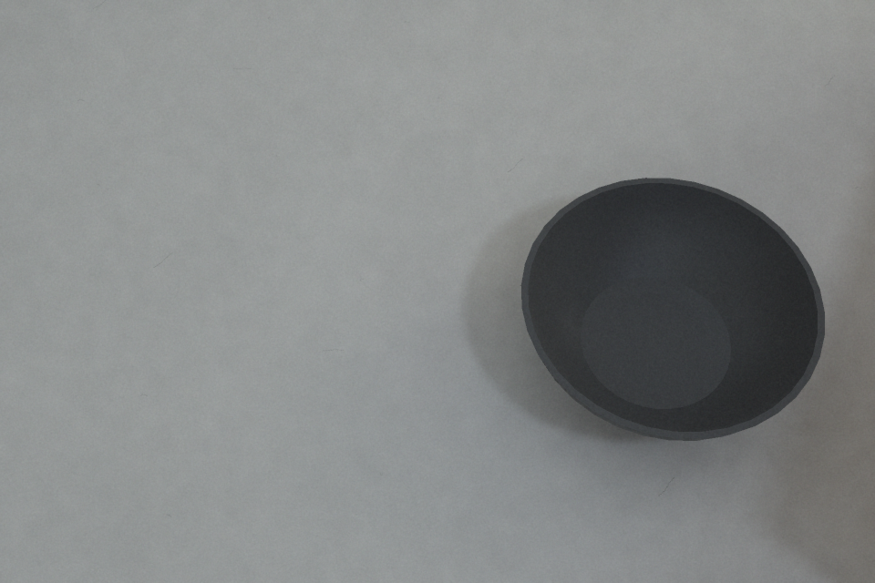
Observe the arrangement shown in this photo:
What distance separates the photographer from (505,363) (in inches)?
18.85

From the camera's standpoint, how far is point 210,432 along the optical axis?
18.13 inches

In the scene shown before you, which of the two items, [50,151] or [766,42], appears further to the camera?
[766,42]

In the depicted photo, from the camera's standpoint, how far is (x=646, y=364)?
18.67 inches

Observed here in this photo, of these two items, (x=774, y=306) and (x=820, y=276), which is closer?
(x=774, y=306)

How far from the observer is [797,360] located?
44.4 centimetres

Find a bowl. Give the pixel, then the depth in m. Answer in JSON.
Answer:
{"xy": [673, 309], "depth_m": 0.489}

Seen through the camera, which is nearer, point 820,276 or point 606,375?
point 606,375

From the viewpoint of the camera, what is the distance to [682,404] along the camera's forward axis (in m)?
0.464

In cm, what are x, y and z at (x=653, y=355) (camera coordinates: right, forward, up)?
(9.9, 47.7, -2.9)

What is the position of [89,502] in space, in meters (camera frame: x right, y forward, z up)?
(-0.147, 0.444, -0.089)

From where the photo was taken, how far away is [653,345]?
0.479 metres

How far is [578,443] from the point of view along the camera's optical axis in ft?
1.506

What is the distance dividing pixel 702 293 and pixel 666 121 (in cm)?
10.9

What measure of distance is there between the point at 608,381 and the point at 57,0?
37.9 centimetres

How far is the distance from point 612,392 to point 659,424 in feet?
0.091

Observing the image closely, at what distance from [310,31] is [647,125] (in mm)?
193

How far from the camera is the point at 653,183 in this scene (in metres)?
0.479
